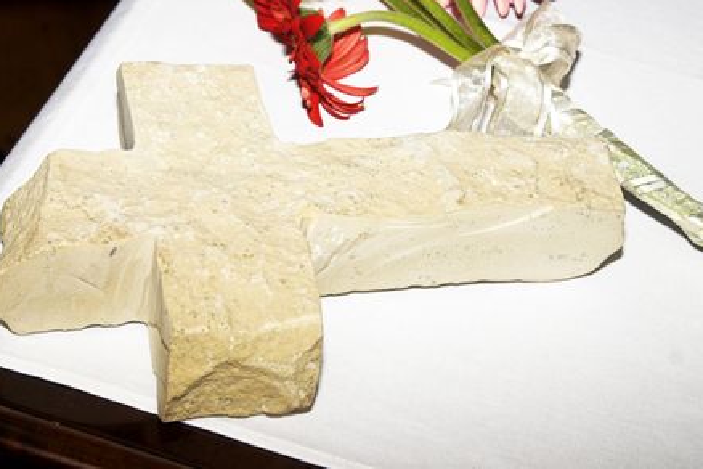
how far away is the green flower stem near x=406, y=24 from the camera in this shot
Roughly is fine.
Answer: ~973 mm.
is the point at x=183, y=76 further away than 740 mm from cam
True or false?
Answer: True.
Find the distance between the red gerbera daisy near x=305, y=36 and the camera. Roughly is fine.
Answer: ~940 mm.
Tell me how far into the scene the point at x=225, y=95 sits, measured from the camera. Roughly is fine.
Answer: ~921 mm.
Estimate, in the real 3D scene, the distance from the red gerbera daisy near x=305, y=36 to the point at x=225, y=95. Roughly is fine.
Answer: ~54 mm.
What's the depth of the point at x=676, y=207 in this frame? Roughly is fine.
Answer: ~928 mm.
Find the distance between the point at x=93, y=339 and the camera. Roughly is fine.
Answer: ~871 mm.
